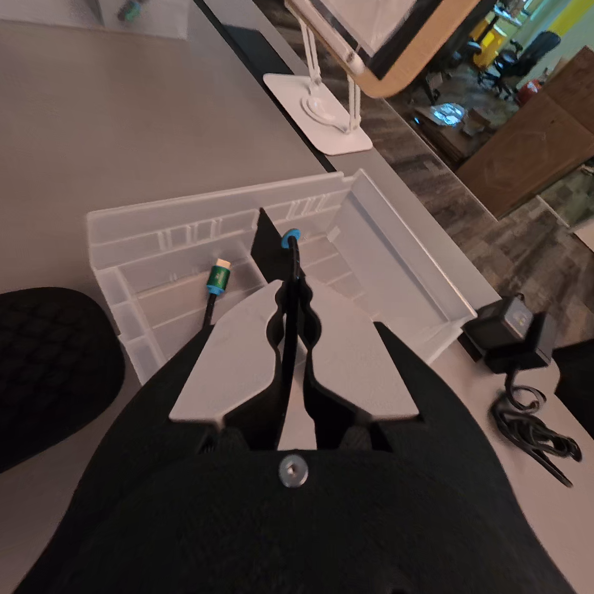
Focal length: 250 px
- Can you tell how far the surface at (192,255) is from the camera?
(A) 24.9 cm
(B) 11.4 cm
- A
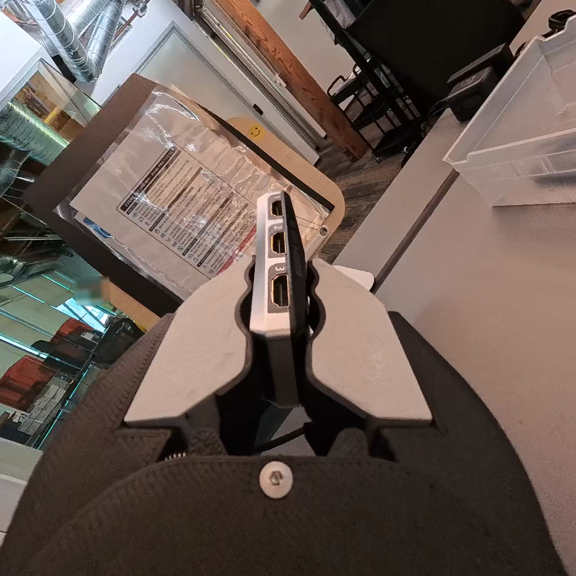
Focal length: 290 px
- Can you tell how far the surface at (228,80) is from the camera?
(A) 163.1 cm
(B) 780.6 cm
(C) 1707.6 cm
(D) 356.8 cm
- D
